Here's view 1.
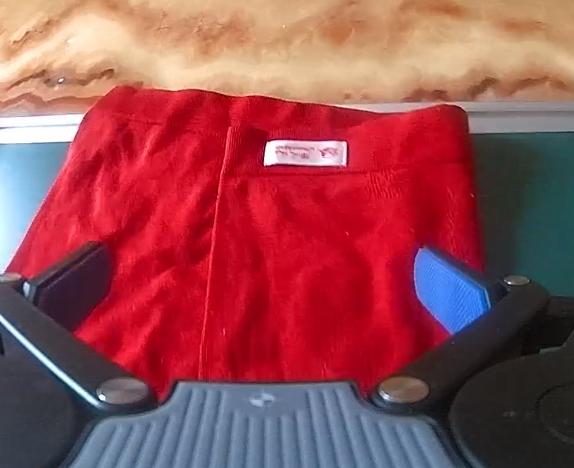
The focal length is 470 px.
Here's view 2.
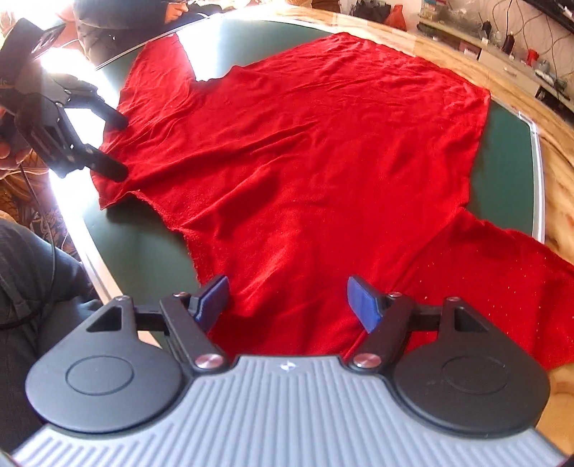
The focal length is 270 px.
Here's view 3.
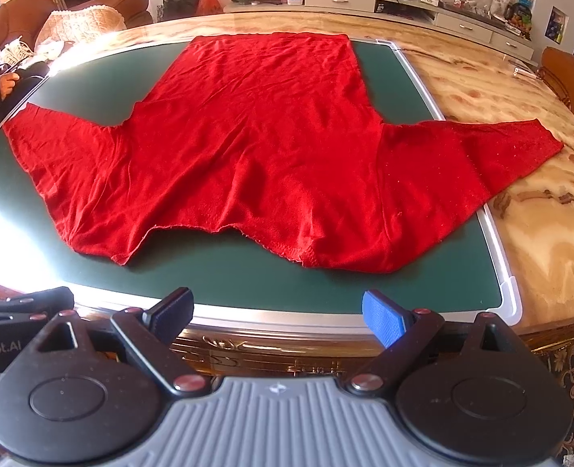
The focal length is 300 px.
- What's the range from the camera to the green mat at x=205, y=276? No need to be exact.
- 23cm
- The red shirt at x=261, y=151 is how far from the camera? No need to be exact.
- 31cm
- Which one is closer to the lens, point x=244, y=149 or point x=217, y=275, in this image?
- point x=217, y=275
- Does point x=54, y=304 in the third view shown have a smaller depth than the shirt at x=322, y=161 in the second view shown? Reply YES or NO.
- YES
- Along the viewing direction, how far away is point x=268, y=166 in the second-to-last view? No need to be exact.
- 21cm
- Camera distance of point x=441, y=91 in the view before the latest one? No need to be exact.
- 32cm
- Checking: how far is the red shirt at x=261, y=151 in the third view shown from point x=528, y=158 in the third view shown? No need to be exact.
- 41cm
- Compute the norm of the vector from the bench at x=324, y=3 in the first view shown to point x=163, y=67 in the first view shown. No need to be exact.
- 12cm
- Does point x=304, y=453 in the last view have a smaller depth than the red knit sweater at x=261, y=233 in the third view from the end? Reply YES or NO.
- YES
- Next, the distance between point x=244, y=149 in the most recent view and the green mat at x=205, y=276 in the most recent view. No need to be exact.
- 15cm
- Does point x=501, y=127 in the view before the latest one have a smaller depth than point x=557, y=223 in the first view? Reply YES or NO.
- NO
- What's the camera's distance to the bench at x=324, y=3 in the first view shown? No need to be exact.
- 31cm
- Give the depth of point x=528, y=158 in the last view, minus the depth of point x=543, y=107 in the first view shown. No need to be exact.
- 13cm
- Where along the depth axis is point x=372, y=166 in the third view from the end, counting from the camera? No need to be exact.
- 21cm
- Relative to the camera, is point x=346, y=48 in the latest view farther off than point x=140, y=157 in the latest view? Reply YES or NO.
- YES
